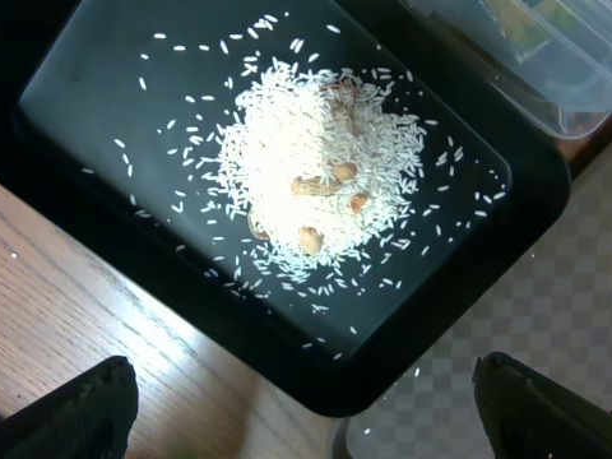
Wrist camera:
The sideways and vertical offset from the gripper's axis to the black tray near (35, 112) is 15.1cm to the left and 3.0cm up.
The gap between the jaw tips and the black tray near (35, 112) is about 22.6cm.
